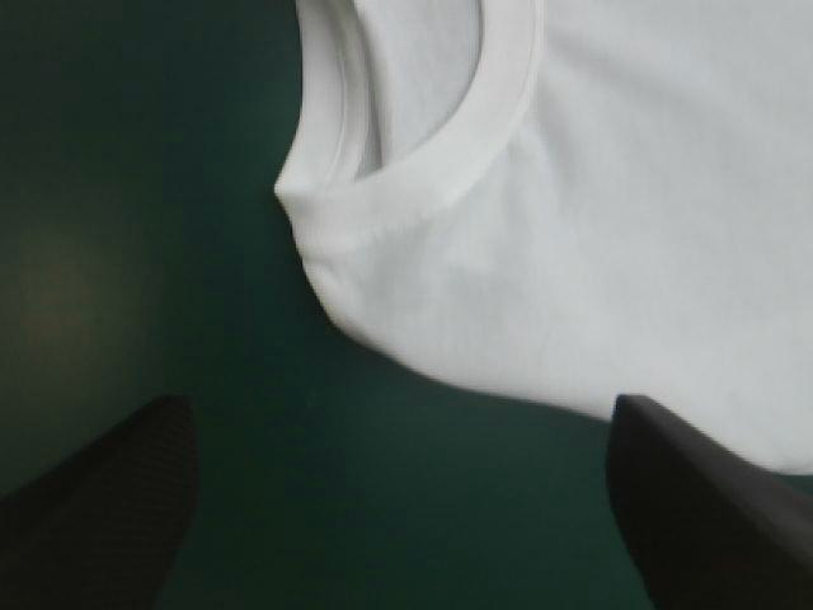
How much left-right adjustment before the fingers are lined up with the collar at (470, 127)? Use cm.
2.6 cm to the right.
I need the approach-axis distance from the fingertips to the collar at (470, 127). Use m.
Estimated 0.141 m.
